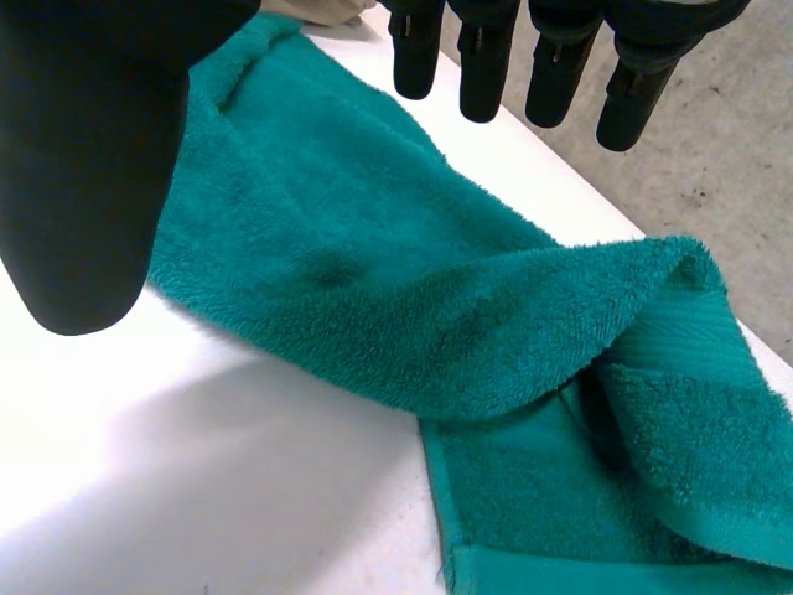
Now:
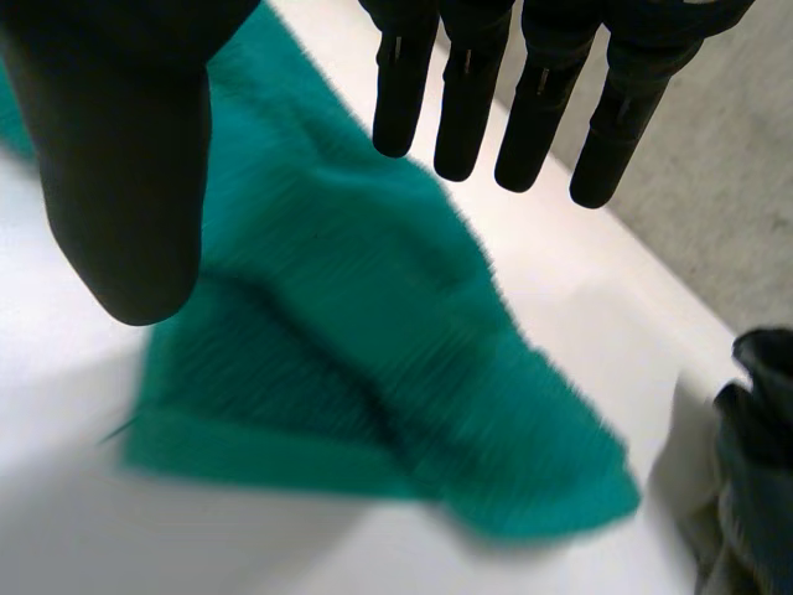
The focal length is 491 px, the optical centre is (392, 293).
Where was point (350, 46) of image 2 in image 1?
[466, 148]
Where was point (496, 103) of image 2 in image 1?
[583, 179]
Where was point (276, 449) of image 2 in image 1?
[533, 571]
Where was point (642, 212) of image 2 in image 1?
[732, 284]
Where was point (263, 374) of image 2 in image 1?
[508, 505]
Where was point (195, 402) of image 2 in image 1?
[477, 535]
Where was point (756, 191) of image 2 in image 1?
out of view
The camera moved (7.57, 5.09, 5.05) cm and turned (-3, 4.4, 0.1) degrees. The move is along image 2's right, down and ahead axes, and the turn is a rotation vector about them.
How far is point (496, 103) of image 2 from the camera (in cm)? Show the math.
In image 1: (583, 179)
Lens distortion: small
With the camera's turn undone = (583, 179) rotated by (3, -4.4, -0.1) degrees = (543, 155)
Parallax in y = 155 - 103 = 52 px
Pixels from centre = 155 - 293 = -138 px
Depth = (focal length * move down - pixels from centre * move ahead) / parallax = (491 * 5.09 - (-138) * 5.05) / 52 = (2499.19 - (-696.9)) / 52 = 3196.09 / 52 = 61.5 cm
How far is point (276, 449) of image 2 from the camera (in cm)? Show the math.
In image 1: (533, 571)
Lens distortion: small
With the camera's turn undone = (533, 571) rotated by (3, -4.4, -0.1) degrees = (490, 533)
Parallax in x = 490 - 276 = 214 px
Pixels from centre = 490 - 392 = 98 px
Depth = (focal length * move right - pixels from centre * move ahead) / parallax = (491 * 7.57 - 98 * 5.05) / 214 = (3716.87 - 494.9) / 214 = 3221.97 / 214 = 15.1 cm
